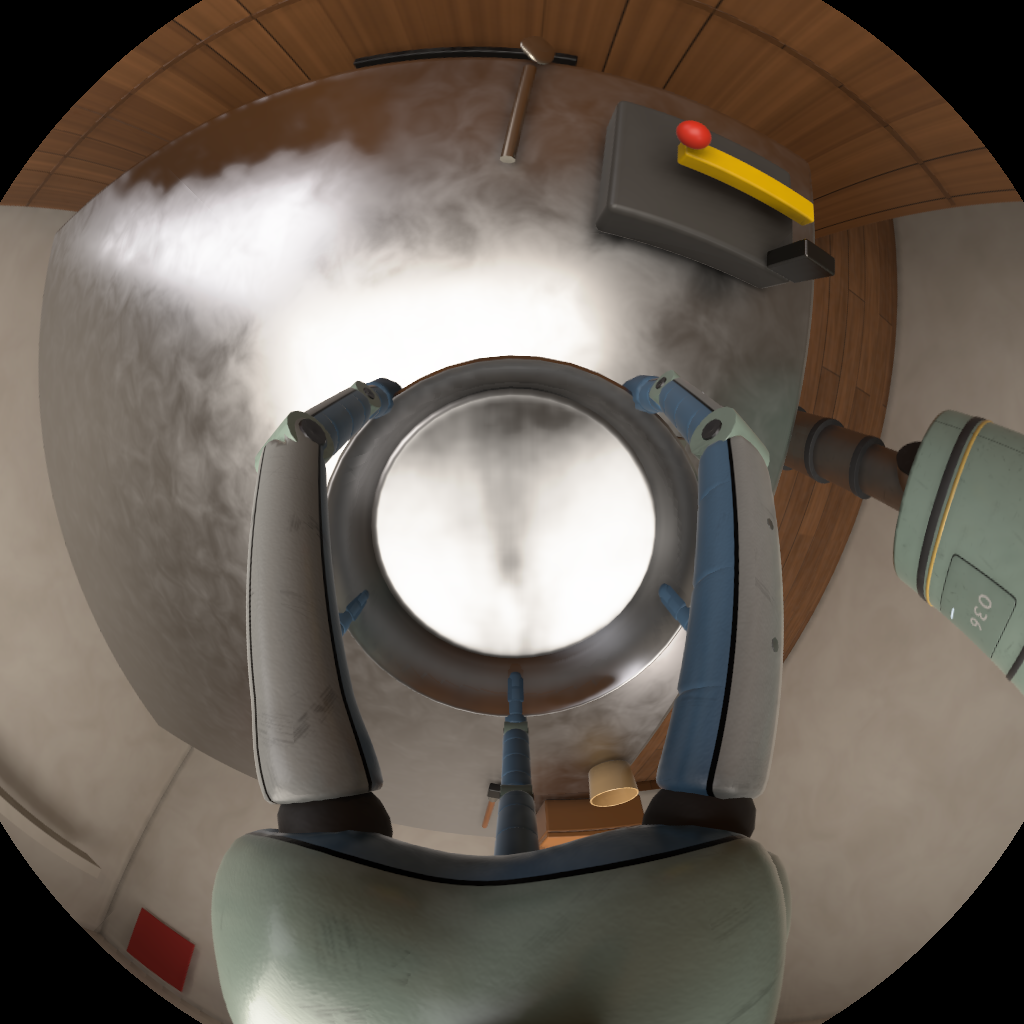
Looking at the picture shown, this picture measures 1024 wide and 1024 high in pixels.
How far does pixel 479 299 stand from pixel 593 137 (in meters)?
0.235

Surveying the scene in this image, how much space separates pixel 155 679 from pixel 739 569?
4.075 feet

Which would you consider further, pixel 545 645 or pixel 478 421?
pixel 545 645

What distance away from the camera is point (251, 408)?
0.332m

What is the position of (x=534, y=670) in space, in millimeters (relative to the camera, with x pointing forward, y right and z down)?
(204, 14, 96)

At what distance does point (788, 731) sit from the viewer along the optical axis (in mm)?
1414

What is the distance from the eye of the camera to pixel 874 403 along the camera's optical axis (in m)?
1.066

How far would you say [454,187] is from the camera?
0.251m

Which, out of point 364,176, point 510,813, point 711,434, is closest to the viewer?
point 711,434

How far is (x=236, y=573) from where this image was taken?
417mm

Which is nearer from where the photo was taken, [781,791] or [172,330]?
[172,330]

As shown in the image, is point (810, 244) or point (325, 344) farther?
point (325, 344)

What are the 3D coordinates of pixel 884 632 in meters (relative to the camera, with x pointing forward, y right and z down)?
(0.980, 1.768, 0.572)

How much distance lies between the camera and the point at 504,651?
0.215m

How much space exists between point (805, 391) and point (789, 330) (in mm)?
1220

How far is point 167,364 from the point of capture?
0.301 metres

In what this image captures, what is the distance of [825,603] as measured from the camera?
1433mm

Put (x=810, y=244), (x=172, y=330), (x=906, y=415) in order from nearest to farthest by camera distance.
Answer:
(x=810, y=244), (x=172, y=330), (x=906, y=415)

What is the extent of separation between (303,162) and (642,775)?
324.5cm

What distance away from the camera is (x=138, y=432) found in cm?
33.2

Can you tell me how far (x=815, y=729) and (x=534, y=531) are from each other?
89.95 inches

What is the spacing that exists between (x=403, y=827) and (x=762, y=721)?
8.820 feet

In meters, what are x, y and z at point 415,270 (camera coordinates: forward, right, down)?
(0.286, -0.093, -0.234)
